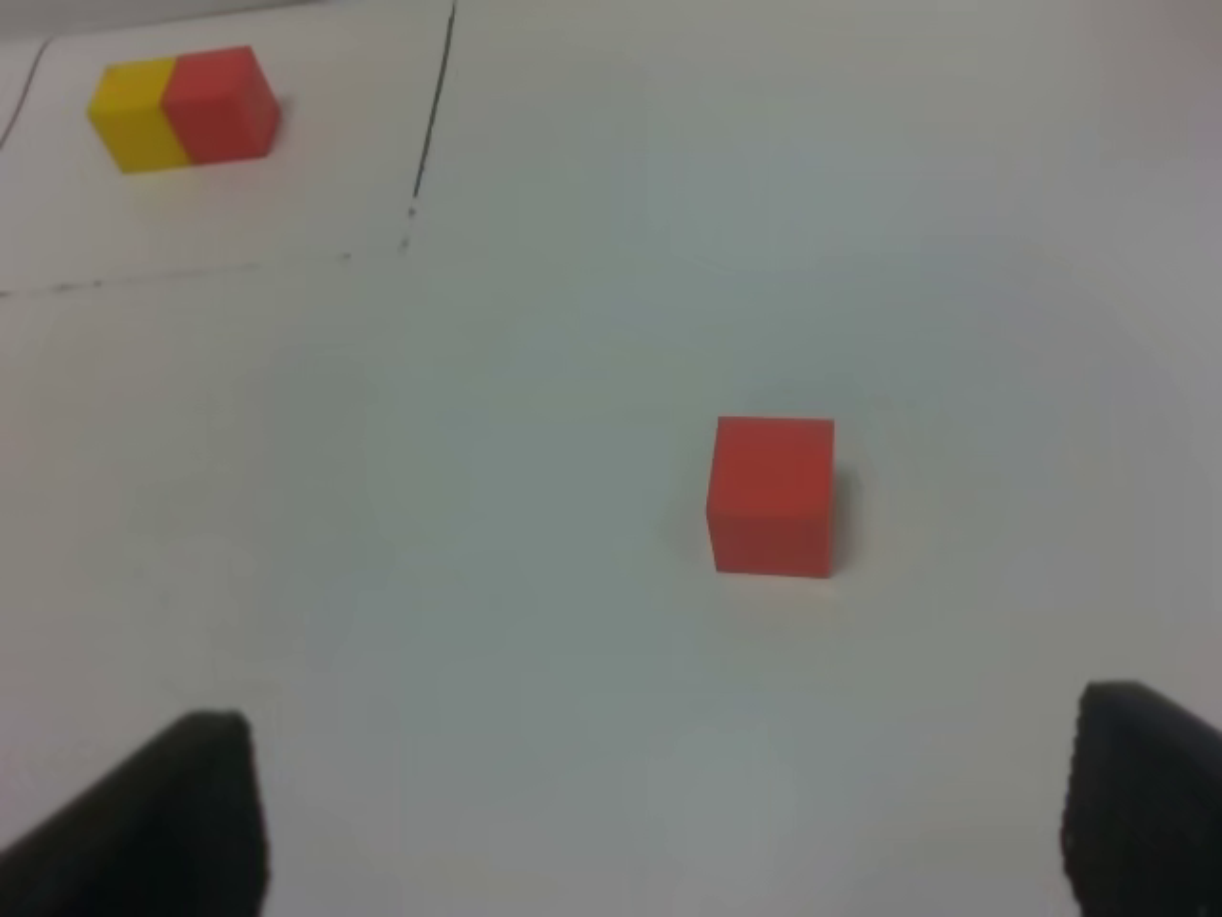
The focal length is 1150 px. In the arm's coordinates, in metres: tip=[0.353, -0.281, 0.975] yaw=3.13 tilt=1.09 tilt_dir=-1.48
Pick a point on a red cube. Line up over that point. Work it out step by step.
Red cube: at (774, 493)
Going straight down, the gripper lands: below the picture
Offset right in the picture ≈ 0.015 m
Offset up in the picture ≈ 0.176 m
Picture right, in the arm's axes = (cos(yaw), sin(yaw)) = (cos(3.13), sin(3.13)) = (-1.000, 0.012)
Picture up, in the arm's axes = (-sin(yaw), cos(yaw)) = (-0.012, -1.000)
Move = offset right · picture right + offset up · picture up = 0.015 · (-1.000, 0.012) + 0.176 · (-0.012, -1.000) = (-0.017, -0.176) m
Goal = tip + move = (0.353, -0.281) + (-0.017, -0.176) = (0.336, -0.457) m
Length of the move = √((-0.017)² + (-0.176)²) = 0.177 m
Lined up before moving (within 0.02 m)? 0.177 ≥ 0.02, so no
